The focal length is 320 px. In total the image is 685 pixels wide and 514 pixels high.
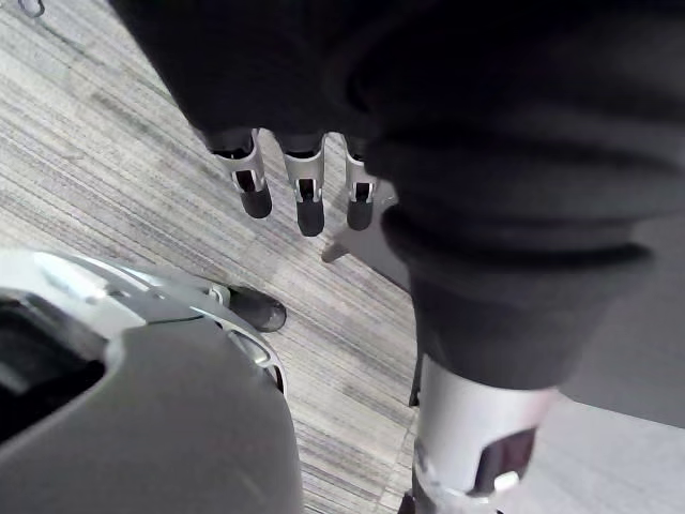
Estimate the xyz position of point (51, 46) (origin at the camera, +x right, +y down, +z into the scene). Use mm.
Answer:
(-449, -335, 472)

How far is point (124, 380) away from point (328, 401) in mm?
544

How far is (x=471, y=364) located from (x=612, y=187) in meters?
0.040

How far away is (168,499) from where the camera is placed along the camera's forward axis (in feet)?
0.295

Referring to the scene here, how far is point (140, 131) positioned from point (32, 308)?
0.448 metres

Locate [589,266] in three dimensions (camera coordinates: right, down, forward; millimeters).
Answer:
(40, -1, 54)

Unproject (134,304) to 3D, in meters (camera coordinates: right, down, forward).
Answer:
(-0.126, 0.021, 0.188)

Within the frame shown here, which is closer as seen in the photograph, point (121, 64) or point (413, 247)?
point (413, 247)

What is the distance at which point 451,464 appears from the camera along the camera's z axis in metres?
0.079

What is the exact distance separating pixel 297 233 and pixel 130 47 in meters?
0.391

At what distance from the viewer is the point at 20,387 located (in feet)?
0.427

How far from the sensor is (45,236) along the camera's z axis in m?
0.468

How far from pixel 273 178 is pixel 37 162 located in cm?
33.8

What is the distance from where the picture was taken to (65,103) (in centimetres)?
47.8

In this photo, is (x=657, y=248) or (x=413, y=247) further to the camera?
(x=657, y=248)

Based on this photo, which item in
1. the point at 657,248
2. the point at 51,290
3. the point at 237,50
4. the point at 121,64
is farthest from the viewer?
the point at 121,64

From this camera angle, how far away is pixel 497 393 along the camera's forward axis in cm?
6.8

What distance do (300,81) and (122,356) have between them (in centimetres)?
12.0

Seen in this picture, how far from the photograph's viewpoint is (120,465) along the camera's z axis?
0.084 metres

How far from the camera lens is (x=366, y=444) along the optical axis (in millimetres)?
637

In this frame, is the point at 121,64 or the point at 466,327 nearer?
the point at 466,327

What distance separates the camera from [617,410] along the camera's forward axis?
0.410 metres

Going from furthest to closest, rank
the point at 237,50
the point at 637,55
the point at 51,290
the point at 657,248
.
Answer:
the point at 51,290 > the point at 657,248 > the point at 237,50 > the point at 637,55
